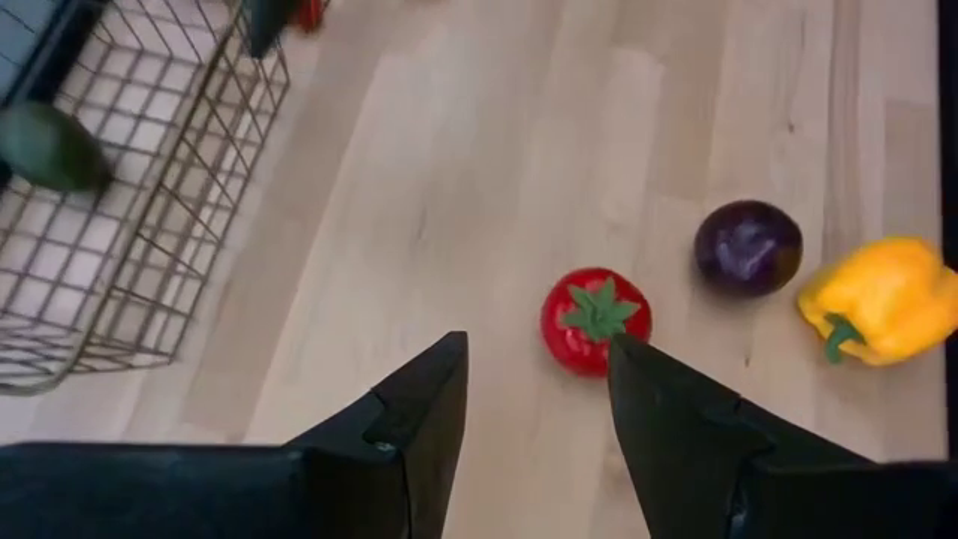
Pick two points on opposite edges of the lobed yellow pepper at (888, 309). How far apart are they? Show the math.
Physical size ≈ 7.0 cm
Opposite edges: (853, 252), (916, 354)
Size in pixels = √((916 − 853)² + (354 − 252)²) = 120 px
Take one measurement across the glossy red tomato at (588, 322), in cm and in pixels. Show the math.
Physical size ≈ 6.3 cm
Opposite edges: (553, 353), (632, 285)
Size in pixels = √((632 − 553)² + (353 − 285)²) = 104 px
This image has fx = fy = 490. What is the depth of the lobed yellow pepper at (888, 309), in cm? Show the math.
Depth = focal length × physical size / size in pixels = 490 × 7.0 / 120 = 28.6 cm
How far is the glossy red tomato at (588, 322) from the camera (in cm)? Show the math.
Depth = focal length × physical size / size in pixels = 490 × 6.3 / 104 = 29.7 cm
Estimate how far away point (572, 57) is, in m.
0.407
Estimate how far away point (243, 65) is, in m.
0.389
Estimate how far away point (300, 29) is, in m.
0.403
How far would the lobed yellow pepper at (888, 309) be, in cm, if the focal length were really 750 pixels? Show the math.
Depth = focal length × physical size / size in pixels = 750 × 7.0 / 120 = 43.8 cm
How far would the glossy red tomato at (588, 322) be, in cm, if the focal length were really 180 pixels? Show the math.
Depth = focal length × physical size / size in pixels = 180 × 6.3 / 104 = 10.9 cm
